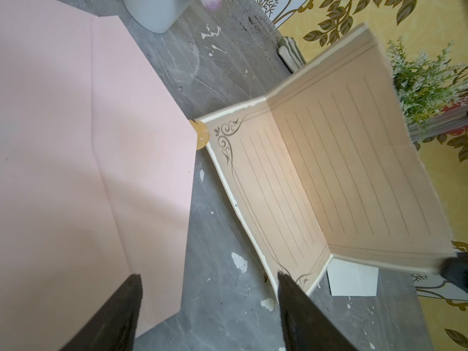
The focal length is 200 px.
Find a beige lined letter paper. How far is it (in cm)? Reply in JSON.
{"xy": [321, 173], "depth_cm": 23.6}
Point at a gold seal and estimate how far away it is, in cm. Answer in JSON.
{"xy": [200, 135], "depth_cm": 15.8}
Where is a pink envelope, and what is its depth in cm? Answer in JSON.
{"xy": [43, 138], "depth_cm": 11.5}
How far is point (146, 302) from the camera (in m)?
0.122
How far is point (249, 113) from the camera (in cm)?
23.3
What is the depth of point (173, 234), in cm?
14.2
